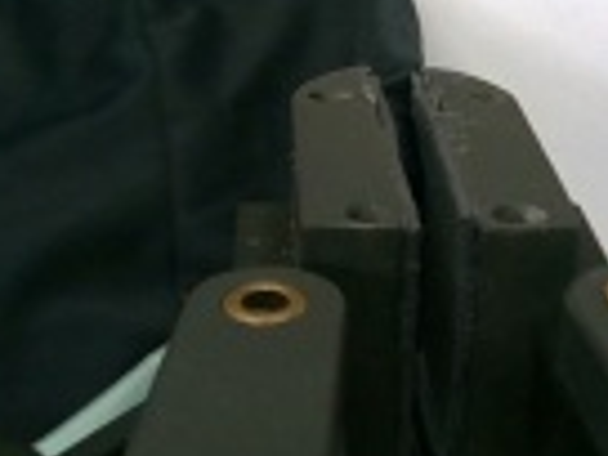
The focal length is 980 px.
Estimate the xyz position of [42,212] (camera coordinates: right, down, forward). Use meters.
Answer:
(-0.052, -0.003, 0.194)

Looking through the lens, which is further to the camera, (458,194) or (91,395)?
(91,395)

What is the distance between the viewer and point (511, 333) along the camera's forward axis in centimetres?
8.4

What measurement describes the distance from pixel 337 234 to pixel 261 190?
11.9 centimetres

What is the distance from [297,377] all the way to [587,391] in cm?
2.1

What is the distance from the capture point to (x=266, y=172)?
8.06 inches

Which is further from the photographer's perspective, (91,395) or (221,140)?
(221,140)

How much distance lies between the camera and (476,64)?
224mm

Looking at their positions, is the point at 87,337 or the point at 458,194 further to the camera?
the point at 87,337

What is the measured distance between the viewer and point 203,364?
69 mm

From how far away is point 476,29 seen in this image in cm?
22.9

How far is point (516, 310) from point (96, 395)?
0.109 m

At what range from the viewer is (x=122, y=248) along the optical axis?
0.629 feet

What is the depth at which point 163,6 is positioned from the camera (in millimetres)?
236

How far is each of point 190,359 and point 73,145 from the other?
0.145 meters

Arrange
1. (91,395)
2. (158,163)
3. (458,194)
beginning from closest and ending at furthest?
(458,194), (91,395), (158,163)

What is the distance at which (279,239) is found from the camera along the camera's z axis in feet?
0.316

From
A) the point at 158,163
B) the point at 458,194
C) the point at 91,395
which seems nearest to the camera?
the point at 458,194

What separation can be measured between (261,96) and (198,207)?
0.108 feet

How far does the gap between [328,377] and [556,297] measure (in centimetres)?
2.6

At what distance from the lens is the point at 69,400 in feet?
0.571

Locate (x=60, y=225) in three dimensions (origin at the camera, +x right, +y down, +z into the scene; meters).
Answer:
(-0.048, -0.001, 0.192)

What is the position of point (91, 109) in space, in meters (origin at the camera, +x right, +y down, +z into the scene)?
(-0.047, -0.026, 0.215)
